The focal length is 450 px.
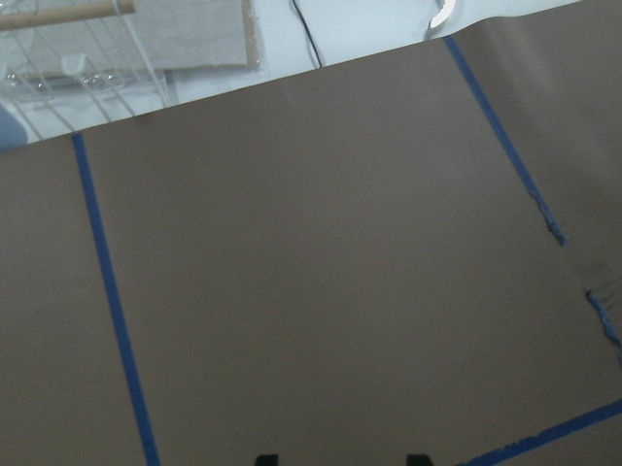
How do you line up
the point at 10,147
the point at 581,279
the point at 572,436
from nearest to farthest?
1. the point at 572,436
2. the point at 581,279
3. the point at 10,147

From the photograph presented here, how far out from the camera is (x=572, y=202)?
437 mm

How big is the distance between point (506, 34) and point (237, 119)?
31.1cm

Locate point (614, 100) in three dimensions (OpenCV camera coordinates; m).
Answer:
(0.321, -0.143, 0.475)

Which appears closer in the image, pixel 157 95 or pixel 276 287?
pixel 276 287

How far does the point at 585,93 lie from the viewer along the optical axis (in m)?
0.477

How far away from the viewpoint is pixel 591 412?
38.0cm

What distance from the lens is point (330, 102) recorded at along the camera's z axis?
46.2cm

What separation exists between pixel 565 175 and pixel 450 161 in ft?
0.375

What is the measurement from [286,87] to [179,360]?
0.284 m

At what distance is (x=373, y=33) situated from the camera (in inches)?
24.23

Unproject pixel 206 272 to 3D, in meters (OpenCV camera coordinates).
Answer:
(-0.094, 0.033, 0.405)

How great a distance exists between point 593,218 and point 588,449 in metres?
0.207

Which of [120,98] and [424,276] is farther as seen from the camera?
[120,98]

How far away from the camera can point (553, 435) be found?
0.374m

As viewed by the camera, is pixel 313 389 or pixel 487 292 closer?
pixel 313 389

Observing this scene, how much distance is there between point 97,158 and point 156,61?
0.664ft

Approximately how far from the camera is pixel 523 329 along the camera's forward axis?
1.309ft

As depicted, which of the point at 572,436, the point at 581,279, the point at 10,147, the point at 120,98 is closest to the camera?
the point at 572,436

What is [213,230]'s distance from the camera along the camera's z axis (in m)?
0.417

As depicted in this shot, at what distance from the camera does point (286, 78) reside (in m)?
0.469

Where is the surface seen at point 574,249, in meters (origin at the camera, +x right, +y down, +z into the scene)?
(0.247, 0.013, 0.423)

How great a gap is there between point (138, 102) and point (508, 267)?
1.526 feet
